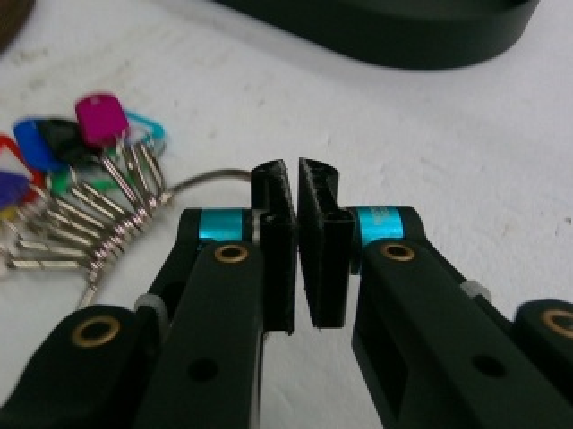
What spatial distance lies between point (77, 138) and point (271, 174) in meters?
0.111

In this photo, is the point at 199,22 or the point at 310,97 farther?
the point at 199,22

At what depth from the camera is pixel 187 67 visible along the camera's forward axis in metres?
0.217

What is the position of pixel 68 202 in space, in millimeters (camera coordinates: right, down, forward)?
(-89, -5, 153)

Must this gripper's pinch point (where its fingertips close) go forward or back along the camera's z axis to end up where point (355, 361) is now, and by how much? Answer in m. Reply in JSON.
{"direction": "forward", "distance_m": 0.018}

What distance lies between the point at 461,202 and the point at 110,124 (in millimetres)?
159

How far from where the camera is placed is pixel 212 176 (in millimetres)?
173

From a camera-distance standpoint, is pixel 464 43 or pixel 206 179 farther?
pixel 464 43

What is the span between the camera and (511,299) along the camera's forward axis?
0.474ft

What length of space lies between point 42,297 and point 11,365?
25 mm

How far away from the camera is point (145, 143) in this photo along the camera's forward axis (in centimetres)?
17.4

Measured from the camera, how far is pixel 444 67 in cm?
21.5

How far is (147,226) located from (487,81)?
7.47 inches

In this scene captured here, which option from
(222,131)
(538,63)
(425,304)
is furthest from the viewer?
(538,63)

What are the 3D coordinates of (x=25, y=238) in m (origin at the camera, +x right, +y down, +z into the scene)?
(-0.102, 0.009, 0.144)

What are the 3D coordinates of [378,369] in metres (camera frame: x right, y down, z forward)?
(0.018, 0.030, 0.076)

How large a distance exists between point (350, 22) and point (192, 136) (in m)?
0.103

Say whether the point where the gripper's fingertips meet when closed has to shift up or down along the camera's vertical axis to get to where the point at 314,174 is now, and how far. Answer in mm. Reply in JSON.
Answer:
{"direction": "up", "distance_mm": 19}

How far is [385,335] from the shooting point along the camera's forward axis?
2.89 inches

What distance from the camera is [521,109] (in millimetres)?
202

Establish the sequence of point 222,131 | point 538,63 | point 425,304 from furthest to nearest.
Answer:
point 538,63 > point 222,131 > point 425,304

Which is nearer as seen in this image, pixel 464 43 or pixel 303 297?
pixel 303 297

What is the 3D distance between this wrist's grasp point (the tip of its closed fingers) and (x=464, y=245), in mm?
81

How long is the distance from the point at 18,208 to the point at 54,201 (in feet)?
0.044

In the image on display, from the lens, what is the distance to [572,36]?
0.240 metres

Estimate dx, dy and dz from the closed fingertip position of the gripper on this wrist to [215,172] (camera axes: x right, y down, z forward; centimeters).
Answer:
(-3.3, -2.7, 6.1)

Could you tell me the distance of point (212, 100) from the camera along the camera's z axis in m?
0.201
